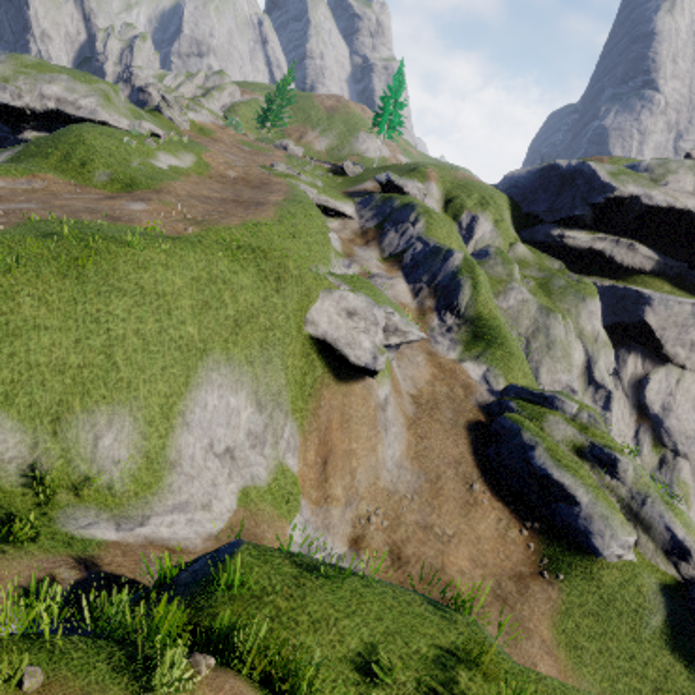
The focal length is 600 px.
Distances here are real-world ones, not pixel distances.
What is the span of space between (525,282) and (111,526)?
40406 mm

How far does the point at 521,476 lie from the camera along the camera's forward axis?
912 inches

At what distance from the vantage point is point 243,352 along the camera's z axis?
19.0 m

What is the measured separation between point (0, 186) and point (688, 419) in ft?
167

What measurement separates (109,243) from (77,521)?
810cm

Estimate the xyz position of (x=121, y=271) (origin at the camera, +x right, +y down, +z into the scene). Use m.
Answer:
(-6.71, -2.28, 17.32)

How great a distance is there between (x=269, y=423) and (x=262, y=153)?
3977 cm

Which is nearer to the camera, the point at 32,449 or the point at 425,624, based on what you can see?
the point at 425,624

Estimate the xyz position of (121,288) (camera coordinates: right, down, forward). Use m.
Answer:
(-6.62, -1.76, 17.13)

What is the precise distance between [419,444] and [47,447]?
44.6ft

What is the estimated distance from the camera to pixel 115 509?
1502 centimetres

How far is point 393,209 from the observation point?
44.2m

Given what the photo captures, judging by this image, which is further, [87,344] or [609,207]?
[609,207]

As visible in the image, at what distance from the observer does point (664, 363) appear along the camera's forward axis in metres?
53.0

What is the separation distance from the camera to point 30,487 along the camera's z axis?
14166 mm

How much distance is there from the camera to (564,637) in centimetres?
1920

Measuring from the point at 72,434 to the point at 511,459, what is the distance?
51.8 ft

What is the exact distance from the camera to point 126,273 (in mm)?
17361

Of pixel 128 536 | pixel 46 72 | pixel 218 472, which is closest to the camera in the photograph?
pixel 128 536

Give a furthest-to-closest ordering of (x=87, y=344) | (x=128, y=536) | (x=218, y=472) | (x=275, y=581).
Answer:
(x=218, y=472) → (x=87, y=344) → (x=128, y=536) → (x=275, y=581)

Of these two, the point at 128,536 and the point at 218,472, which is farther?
the point at 218,472

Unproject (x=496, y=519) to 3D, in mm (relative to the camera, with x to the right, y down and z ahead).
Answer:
(5273, 6046, 22307)

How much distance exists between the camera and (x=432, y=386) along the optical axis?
27.3 meters
